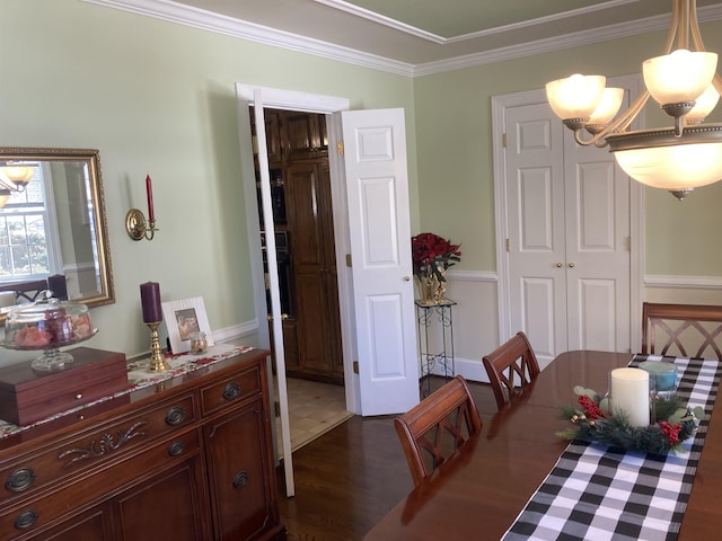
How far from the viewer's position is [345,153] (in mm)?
3742

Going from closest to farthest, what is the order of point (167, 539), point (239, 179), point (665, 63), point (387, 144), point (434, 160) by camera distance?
point (665, 63) < point (167, 539) < point (239, 179) < point (387, 144) < point (434, 160)

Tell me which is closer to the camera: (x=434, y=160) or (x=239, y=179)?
(x=239, y=179)

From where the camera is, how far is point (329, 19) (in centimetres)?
311

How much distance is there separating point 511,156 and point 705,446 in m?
2.90

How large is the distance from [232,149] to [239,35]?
0.60 meters

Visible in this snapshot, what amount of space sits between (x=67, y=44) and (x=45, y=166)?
0.51m

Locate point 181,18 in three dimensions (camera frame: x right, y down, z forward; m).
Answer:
(-0.84, -1.17, 2.73)

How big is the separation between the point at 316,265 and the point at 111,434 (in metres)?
2.81

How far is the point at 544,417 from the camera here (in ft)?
6.08

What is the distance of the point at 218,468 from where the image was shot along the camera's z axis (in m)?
2.28

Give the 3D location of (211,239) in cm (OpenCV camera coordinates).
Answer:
(-75, -15, 293)

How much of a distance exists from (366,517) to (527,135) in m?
2.73

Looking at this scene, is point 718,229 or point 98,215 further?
point 718,229

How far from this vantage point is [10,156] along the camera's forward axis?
6.87ft

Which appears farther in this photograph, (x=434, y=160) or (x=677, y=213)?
(x=434, y=160)

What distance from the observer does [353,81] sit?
12.9 ft

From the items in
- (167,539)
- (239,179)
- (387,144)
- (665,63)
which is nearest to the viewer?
(665,63)

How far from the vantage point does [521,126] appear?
410 cm

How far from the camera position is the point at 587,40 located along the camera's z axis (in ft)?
12.3

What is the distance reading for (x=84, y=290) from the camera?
2348 millimetres

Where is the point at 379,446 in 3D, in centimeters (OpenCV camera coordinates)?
(11, 105, 349)

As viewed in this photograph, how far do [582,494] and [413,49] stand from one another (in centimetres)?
322
